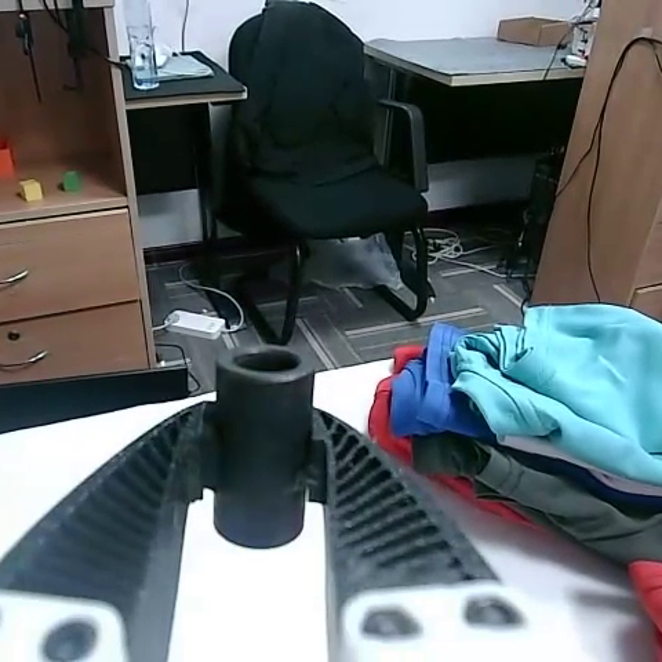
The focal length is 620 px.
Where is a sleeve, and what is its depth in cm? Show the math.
Location: (262, 400)
Endpoints: (260, 548), (266, 345)
Span in pixels = √((266 - 260)² + (548 - 345)²) = 203 px
Actual span ≈ 4.2 cm
Depth = focal length · actual span / span in pixels = 620 · 4.2 / 203 = 12.8 cm
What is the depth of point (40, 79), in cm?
129.6
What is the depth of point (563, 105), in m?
2.32
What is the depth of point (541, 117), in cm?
232.5
